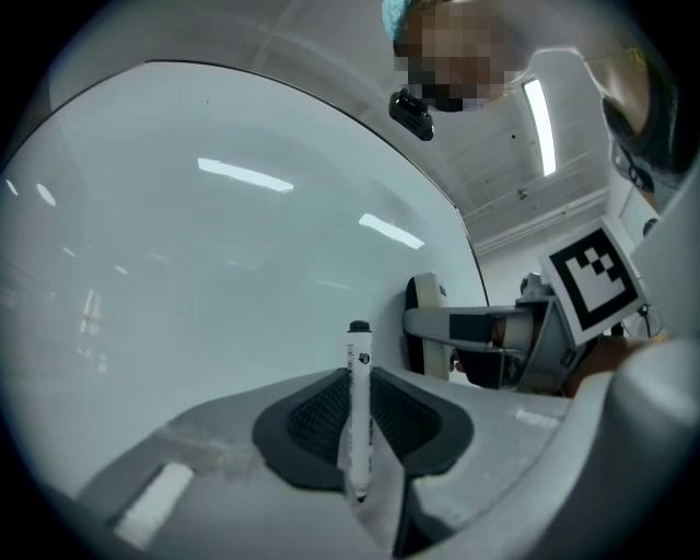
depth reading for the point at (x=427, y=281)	14.5 centimetres
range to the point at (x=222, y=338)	8.3 centimetres
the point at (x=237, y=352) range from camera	8.6 centimetres
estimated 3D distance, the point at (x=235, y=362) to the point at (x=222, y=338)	1.7 centimetres
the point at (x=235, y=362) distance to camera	8.4 centimetres
